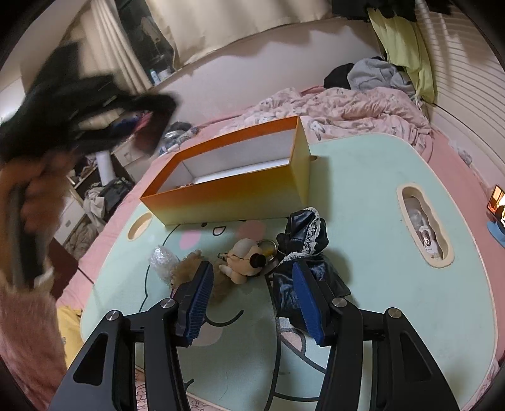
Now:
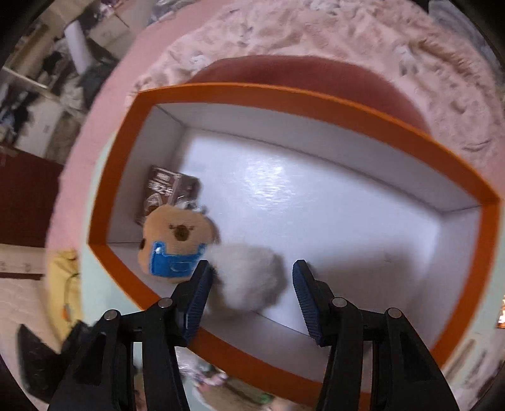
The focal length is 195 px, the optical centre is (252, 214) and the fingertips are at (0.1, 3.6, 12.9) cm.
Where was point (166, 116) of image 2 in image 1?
[185, 168]
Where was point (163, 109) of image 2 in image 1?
[184, 164]
